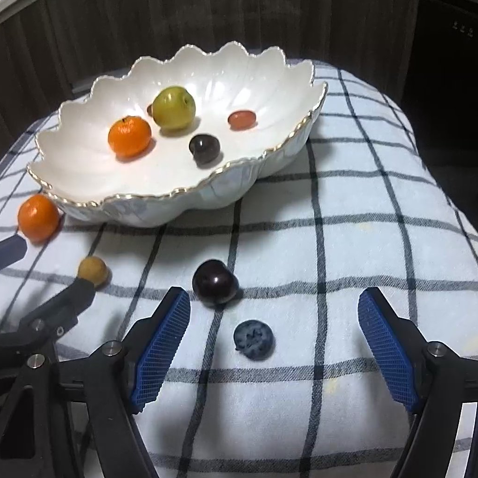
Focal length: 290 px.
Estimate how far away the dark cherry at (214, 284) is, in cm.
16.7
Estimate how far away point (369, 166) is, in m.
0.246
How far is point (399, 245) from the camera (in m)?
0.185
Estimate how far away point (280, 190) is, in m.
0.232
